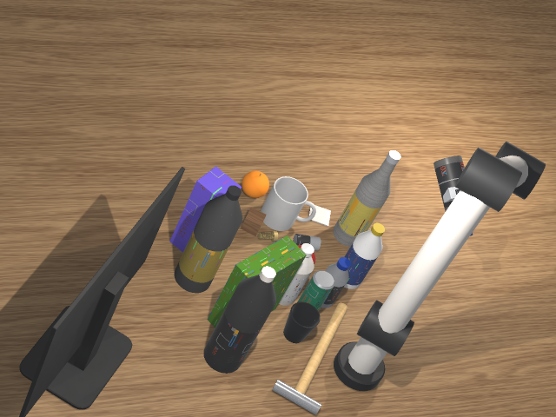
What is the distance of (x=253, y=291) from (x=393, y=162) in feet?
1.840

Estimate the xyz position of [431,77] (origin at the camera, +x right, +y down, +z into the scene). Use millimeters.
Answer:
(444, -379, 3810)

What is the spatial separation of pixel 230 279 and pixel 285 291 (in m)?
0.195

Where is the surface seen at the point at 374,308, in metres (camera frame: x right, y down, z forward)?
(0.210, 0.218, 2.856)

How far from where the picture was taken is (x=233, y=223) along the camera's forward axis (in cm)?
283.3

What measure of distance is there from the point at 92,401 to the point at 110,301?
10.23 inches

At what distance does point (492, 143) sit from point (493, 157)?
1.229m

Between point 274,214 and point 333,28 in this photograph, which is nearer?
point 274,214

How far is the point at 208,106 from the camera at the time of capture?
341.0 centimetres

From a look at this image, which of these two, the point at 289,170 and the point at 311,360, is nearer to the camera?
the point at 311,360

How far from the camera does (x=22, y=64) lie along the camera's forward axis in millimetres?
3276

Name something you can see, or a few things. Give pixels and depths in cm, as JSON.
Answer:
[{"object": "monitor", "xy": [84, 324], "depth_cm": 258.9}]

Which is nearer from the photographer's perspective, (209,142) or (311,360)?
(311,360)

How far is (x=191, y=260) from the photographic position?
2.924 meters

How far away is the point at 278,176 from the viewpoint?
333.0 cm

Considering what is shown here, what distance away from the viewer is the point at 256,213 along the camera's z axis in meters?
3.163

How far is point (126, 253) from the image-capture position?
2.574 m

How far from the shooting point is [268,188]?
3.230m
